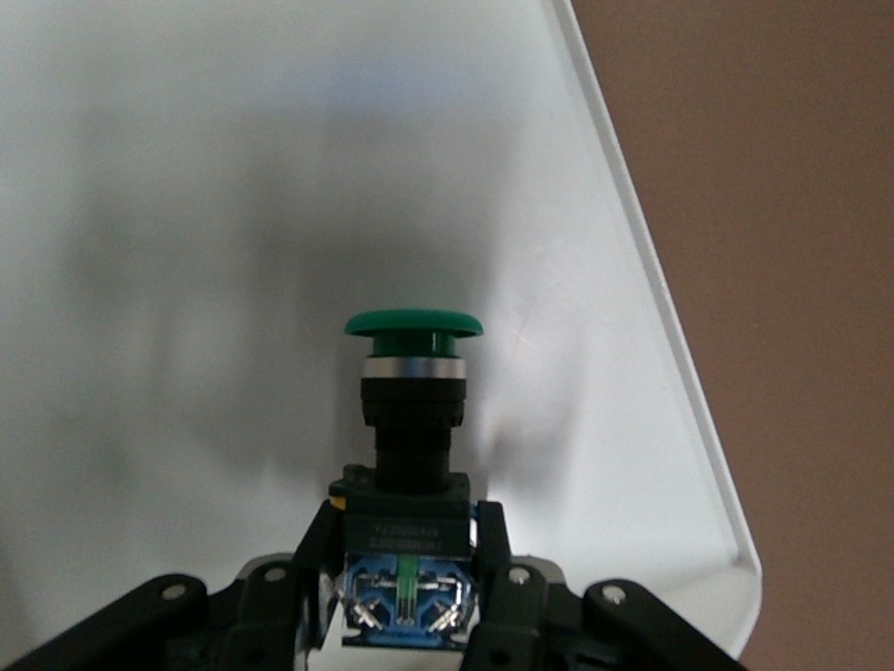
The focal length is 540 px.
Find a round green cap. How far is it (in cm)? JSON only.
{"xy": [398, 332], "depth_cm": 14.6}
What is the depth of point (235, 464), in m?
0.20
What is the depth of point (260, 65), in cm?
19.5
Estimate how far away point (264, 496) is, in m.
0.20
